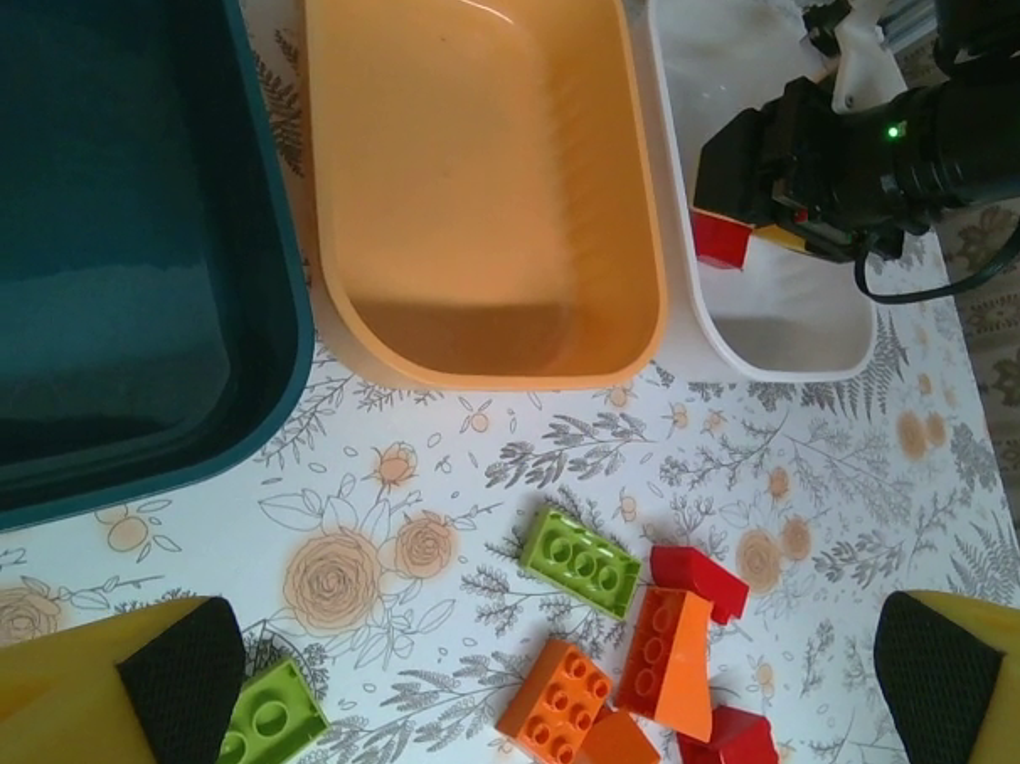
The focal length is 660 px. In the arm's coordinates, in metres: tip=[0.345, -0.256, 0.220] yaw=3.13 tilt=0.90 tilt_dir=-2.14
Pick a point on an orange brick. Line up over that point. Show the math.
Orange brick: at (547, 719)
Spot straight below the gripper: (271, 589)
Gap right in the image ≈ 0.119 m
Gap up in the image ≈ -0.058 m
Image right, in the arm's axes = (cos(yaw), sin(yaw)) = (cos(3.13), sin(3.13)) = (-1.000, 0.012)
Image up, in the arm's axes = (-sin(yaw), cos(yaw)) = (-0.012, -1.000)
Move = gap right * image right + gap up * image up = 0.119 * (-1.000, 0.012) + (-0.058) * (-0.012, -1.000) = (-0.118, 0.059) m
Goal = tip + move = (0.345, -0.256) + (-0.118, 0.059) = (0.227, -0.197) m
Distance to move = sqrt((-0.118)^2 + 0.059^2) = 0.132 m
Lined up before the move (within 0.02 m)? 0.132 >= 0.02, so no
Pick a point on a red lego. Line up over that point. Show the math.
Red lego: at (679, 567)
Spot straight below the gripper: (271, 589)
Gap right in the image ≈ 0.198 m
Gap up in the image ≈ 0.007 m
Image right, in the arm's axes = (cos(yaw), sin(yaw)) = (cos(3.13), sin(3.13)) = (-1.000, 0.012)
Image up, in the arm's axes = (-sin(yaw), cos(yaw)) = (-0.012, -1.000)
Move = gap right * image right + gap up * image up = 0.198 * (-1.000, 0.012) + 0.007 * (-0.012, -1.000) = (-0.198, -0.005) m
Goal = tip + move = (0.345, -0.256) + (-0.198, -0.005) = (0.147, -0.261) m
Distance to move = sqrt((-0.198)^2 + (-0.005)^2) = 0.198 m
Lined up before the move (within 0.02 m)? 0.198 >= 0.02, so no
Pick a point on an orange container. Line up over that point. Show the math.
Orange container: at (488, 258)
Spot straight below the gripper: (271, 589)
Gap right in the image ≈ 0.089 m
Gap up in the image ≈ 0.162 m
Image right, in the arm's axes = (cos(yaw), sin(yaw)) = (cos(3.13), sin(3.13)) = (-1.000, 0.012)
Image up, in the arm's axes = (-sin(yaw), cos(yaw)) = (-0.012, -1.000)
Move = gap right * image right + gap up * image up = 0.089 * (-1.000, 0.012) + 0.162 * (-0.012, -1.000) = (-0.091, -0.161) m
Goal = tip + move = (0.345, -0.256) + (-0.091, -0.161) = (0.254, -0.417) m
Distance to move = sqrt((-0.091)^2 + (-0.161)^2) = 0.185 m
Lined up before the move (within 0.02 m)? 0.185 >= 0.02, so no
